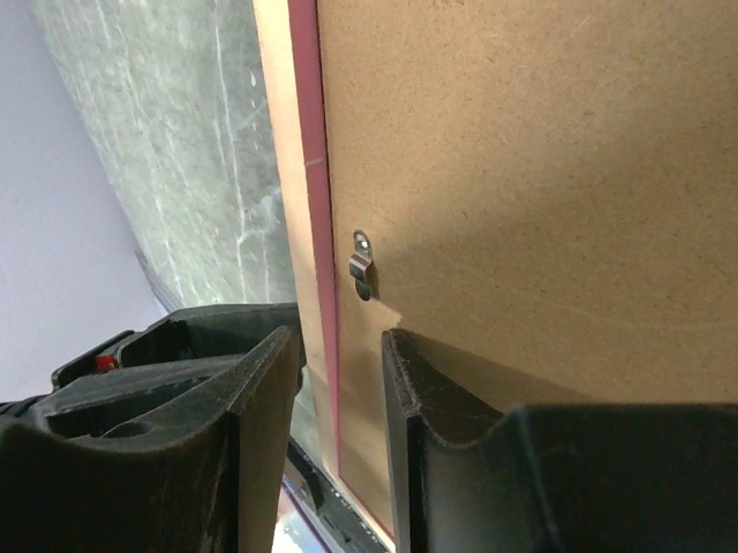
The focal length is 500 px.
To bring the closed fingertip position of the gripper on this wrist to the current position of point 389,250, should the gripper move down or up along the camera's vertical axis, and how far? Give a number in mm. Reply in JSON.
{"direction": "up", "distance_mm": 25}

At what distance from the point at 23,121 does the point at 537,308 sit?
56.6 centimetres

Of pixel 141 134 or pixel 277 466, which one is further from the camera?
pixel 141 134

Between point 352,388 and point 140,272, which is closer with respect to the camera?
point 352,388

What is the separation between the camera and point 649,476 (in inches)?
1.23

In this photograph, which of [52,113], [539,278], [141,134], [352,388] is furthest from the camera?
[52,113]

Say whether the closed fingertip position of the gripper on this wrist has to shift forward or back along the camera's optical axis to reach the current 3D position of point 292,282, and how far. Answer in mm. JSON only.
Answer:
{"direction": "forward", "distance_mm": 94}

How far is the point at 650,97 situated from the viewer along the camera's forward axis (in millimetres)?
62

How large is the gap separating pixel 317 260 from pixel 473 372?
0.062 meters

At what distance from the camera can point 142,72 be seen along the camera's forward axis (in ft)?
0.883

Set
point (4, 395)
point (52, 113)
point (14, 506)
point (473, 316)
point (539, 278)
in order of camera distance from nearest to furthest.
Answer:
point (14, 506) → point (539, 278) → point (473, 316) → point (52, 113) → point (4, 395)

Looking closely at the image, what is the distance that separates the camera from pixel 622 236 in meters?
0.075

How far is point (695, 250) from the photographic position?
0.218ft

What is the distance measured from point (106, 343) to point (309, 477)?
26.4 cm

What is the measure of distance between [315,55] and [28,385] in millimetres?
691

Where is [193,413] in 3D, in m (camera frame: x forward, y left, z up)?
(0.081, 0.029, -0.022)

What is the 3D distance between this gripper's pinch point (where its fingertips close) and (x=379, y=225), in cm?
3.8

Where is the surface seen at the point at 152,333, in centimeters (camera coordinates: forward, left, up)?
(21.5, 9.4, -2.5)

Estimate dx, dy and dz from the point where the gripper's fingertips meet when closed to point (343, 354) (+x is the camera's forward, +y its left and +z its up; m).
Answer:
(0.040, 0.001, -0.011)

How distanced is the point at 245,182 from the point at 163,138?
10.7 centimetres

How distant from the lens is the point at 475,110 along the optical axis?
3.43 inches

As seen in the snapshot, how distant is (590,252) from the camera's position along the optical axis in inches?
3.19

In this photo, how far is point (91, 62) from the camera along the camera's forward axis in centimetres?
34.9

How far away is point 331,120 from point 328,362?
97mm

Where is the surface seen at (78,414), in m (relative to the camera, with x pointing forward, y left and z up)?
(0.156, 0.092, -0.044)

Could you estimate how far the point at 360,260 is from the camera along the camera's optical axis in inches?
5.76

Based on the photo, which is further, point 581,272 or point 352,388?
point 352,388
